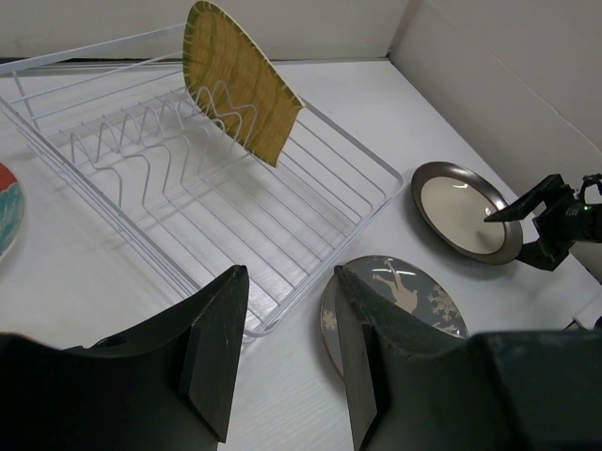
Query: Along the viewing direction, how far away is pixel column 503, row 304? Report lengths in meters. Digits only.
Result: 0.567
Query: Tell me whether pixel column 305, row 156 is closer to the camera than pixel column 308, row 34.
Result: yes
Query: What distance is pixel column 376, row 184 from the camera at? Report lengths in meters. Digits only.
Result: 0.638
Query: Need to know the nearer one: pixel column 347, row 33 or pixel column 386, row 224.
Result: pixel column 386, row 224
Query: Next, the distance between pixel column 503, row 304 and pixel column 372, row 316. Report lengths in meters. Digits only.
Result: 0.569
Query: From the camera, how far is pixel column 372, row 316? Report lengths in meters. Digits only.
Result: 0.089
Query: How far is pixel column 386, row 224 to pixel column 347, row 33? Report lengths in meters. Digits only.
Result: 0.523
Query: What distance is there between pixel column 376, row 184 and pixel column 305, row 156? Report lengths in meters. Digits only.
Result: 0.133
